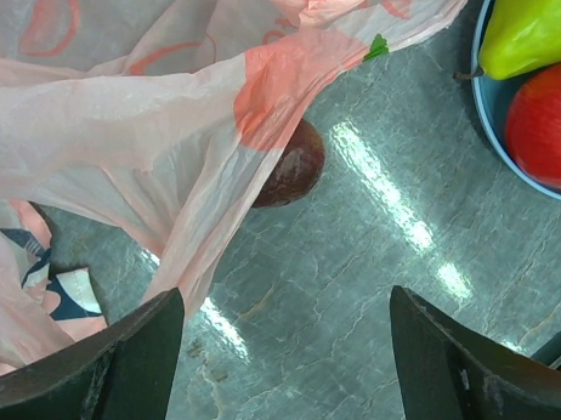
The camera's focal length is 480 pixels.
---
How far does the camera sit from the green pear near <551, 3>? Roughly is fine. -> 28 centimetres
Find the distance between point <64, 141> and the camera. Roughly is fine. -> 16 centimetres
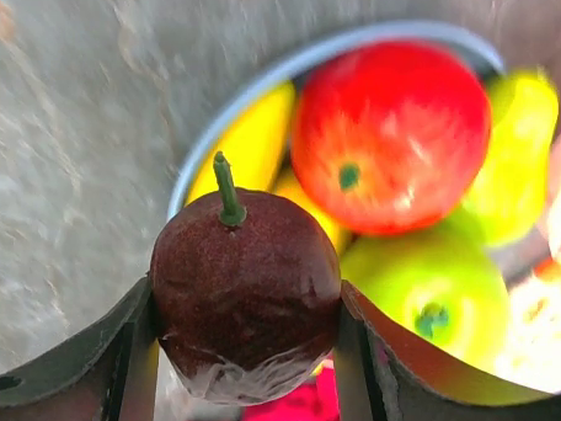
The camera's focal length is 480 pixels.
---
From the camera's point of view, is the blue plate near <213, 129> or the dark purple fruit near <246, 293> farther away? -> The blue plate
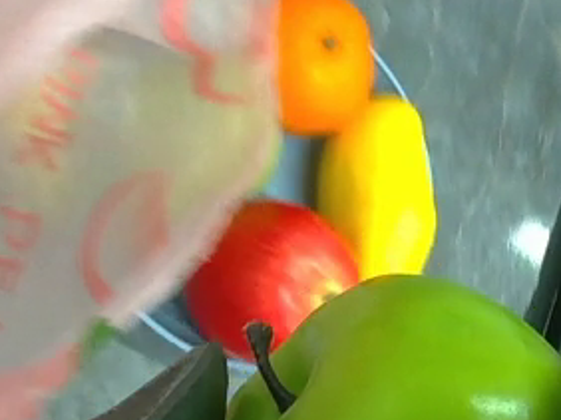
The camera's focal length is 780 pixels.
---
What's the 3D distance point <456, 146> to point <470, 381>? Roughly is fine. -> 40 centimetres
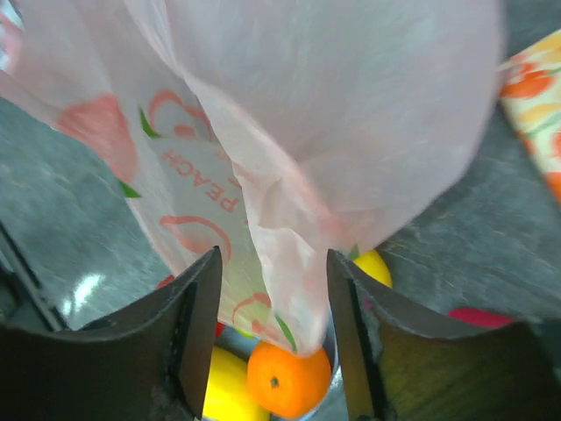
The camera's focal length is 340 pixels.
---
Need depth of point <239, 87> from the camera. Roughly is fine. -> 25 centimetres
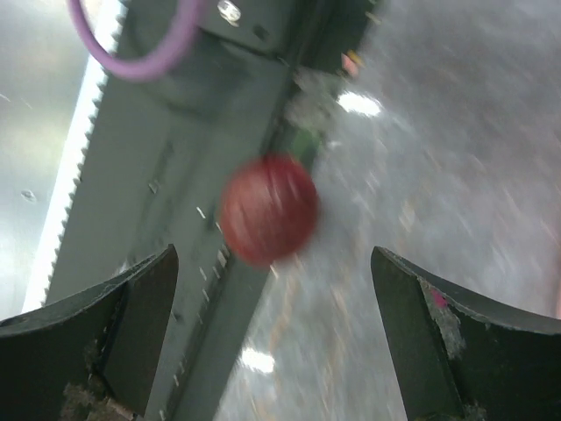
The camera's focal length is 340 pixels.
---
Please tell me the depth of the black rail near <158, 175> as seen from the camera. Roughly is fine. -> 23 centimetres
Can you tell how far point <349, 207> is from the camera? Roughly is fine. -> 22 centimetres
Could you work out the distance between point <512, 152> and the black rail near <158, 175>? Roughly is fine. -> 22 centimetres
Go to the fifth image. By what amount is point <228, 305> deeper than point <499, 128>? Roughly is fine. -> 4 centimetres
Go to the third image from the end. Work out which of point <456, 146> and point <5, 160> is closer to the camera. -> Point <5, 160>
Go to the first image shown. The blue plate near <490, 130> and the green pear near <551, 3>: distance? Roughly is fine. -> 8 centimetres
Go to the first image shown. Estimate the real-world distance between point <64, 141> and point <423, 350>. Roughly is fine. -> 13 centimetres
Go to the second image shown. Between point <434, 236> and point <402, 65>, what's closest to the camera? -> Point <402, 65>
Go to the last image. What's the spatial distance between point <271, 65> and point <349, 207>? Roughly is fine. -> 10 centimetres
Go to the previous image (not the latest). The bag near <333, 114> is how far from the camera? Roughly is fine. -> 27 centimetres
